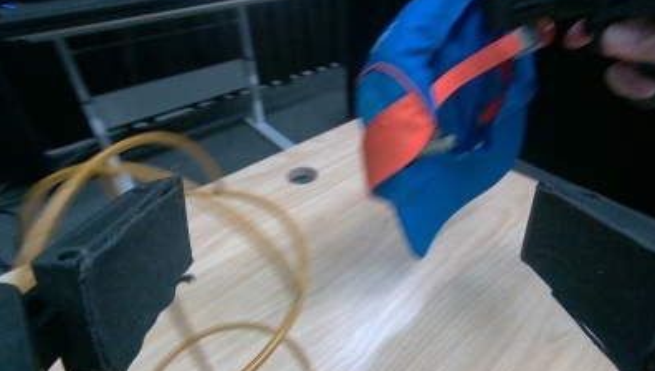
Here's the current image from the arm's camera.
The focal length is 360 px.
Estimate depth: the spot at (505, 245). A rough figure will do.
0.45 m
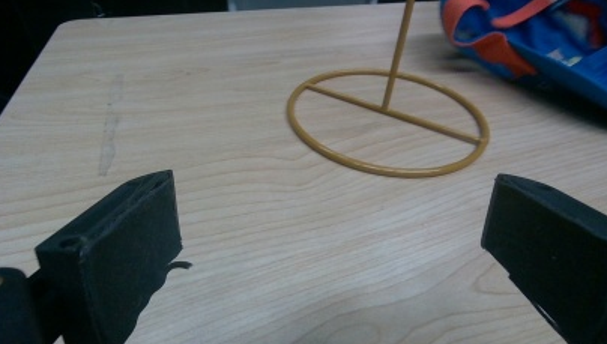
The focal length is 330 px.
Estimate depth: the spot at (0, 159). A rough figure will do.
0.21 m
